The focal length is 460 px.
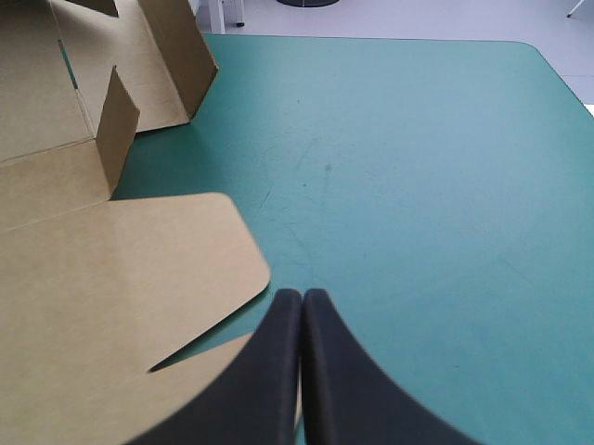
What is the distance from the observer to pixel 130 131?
1.286ft

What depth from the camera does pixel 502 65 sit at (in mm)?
650

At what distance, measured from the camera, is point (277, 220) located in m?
0.402

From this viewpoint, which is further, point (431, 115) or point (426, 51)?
point (426, 51)

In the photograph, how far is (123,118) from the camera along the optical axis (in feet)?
1.321

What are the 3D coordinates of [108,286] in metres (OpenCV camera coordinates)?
(-0.139, 0.064, 0.342)

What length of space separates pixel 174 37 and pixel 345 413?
49.4 centimetres

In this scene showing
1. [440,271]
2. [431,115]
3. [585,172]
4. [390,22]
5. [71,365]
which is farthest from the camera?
[390,22]

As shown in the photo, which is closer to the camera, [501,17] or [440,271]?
[440,271]

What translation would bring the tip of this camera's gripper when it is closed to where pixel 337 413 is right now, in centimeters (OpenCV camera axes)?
(0.5, -0.1, -5.6)

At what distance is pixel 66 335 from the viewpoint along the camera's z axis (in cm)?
31.1

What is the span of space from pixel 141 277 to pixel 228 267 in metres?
0.065

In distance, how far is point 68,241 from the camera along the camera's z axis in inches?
14.76

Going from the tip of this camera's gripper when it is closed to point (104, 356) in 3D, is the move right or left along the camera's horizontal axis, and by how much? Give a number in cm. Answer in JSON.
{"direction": "left", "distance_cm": 12.6}

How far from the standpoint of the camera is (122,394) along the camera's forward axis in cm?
28.2

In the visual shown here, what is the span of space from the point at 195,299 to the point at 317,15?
8.262 ft

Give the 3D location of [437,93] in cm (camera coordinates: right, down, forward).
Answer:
(18.0, -13.7, 58.6)

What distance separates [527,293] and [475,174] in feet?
0.477

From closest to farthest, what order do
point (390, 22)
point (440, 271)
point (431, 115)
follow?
point (440, 271) < point (431, 115) < point (390, 22)

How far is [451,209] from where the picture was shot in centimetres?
41.7

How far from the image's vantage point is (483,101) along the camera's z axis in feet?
1.876

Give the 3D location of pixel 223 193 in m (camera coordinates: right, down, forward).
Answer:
(-0.068, -0.007, 0.428)

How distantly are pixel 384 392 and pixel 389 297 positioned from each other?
276 millimetres

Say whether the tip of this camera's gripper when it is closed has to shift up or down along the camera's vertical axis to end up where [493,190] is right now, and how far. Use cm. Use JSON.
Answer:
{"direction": "up", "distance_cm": 4.2}

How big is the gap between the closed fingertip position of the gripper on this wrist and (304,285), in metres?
0.228

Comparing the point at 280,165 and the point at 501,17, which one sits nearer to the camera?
the point at 280,165

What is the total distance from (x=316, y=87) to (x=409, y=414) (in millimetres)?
555
